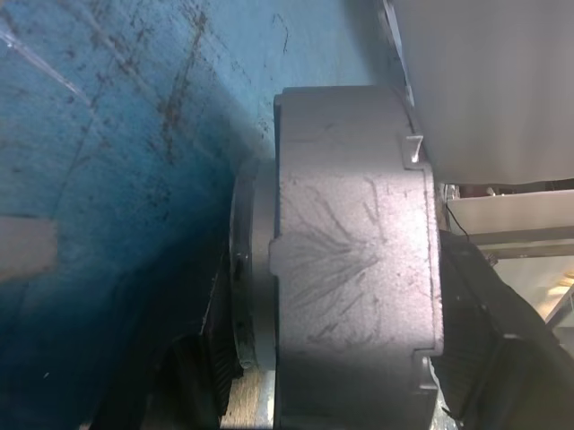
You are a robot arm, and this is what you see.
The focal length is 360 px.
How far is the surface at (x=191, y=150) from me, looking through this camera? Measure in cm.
10.2 centimetres.
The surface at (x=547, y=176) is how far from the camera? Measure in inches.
30.8 inches.
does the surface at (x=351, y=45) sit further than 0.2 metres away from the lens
Yes.
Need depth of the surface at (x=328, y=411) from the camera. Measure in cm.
6.1 centimetres.
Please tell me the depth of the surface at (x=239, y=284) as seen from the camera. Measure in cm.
8.3 centimetres.
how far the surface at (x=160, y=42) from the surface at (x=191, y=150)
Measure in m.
0.031 metres.
